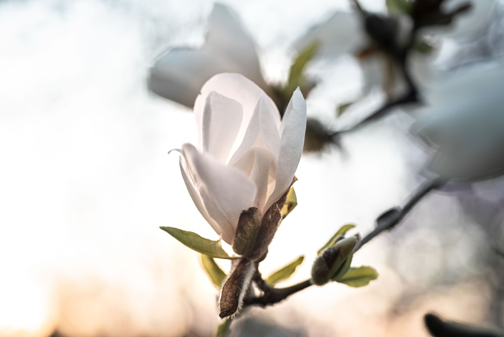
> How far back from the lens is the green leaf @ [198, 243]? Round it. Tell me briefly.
About 27cm from the camera.
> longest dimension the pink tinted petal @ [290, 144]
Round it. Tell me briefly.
Looks like 4cm.
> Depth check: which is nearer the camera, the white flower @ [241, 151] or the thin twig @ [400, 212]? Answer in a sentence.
The white flower is closest.
